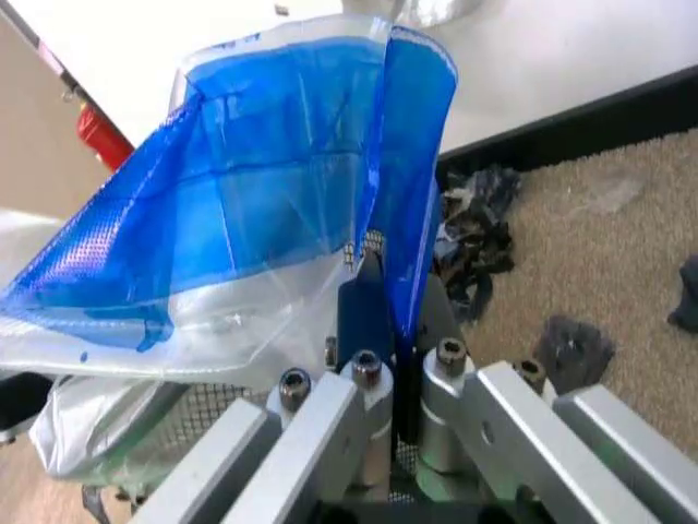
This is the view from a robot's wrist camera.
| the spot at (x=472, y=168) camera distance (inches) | 19.3 |
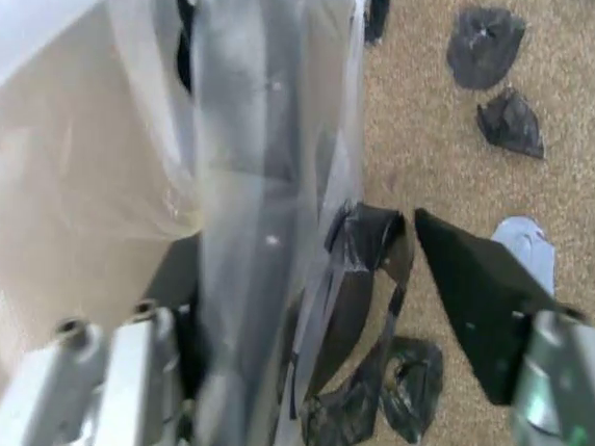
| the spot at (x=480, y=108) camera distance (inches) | 12.4 |
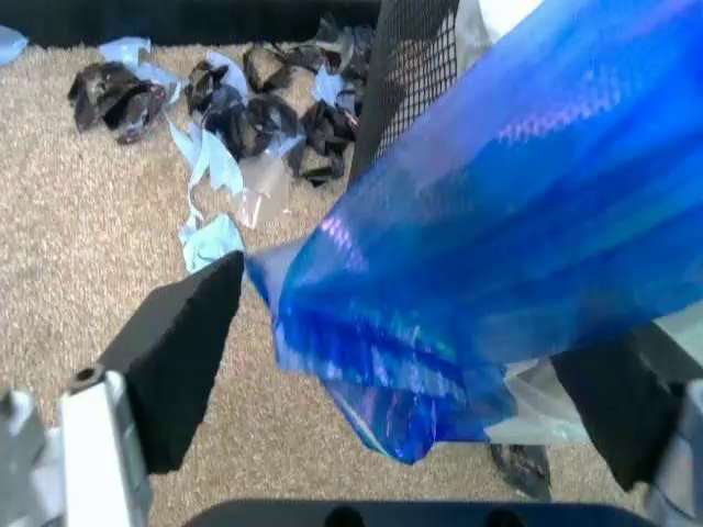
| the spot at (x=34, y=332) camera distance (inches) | 11.2 |
